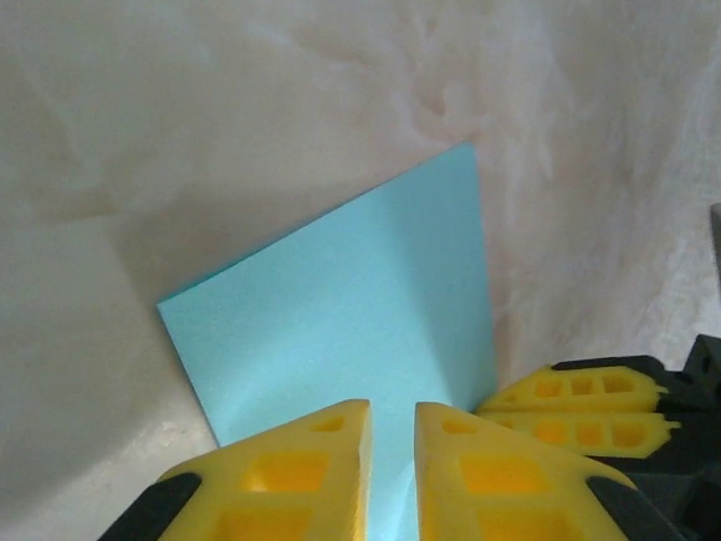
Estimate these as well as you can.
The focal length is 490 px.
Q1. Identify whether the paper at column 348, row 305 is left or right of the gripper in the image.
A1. From what I can see, left.

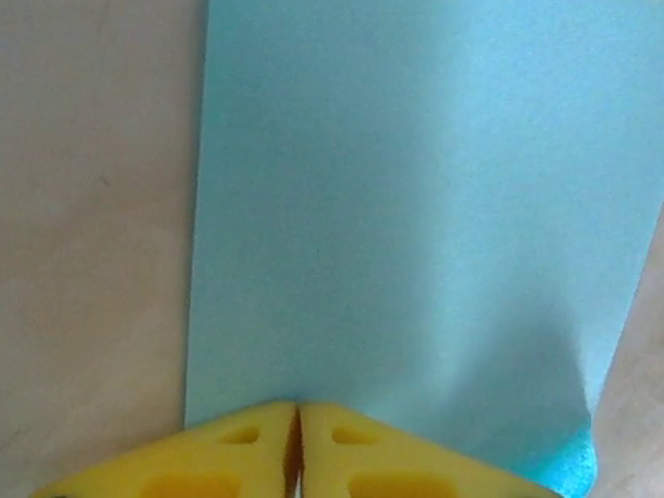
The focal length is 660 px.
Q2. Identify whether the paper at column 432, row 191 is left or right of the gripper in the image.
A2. From what I can see, right.

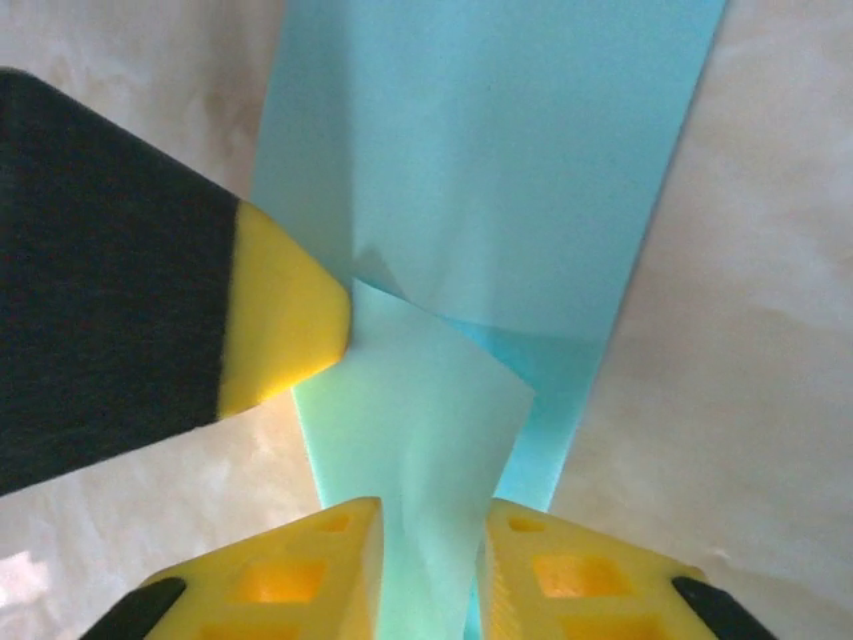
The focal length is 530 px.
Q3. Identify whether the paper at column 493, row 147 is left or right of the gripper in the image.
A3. From what I can see, right.

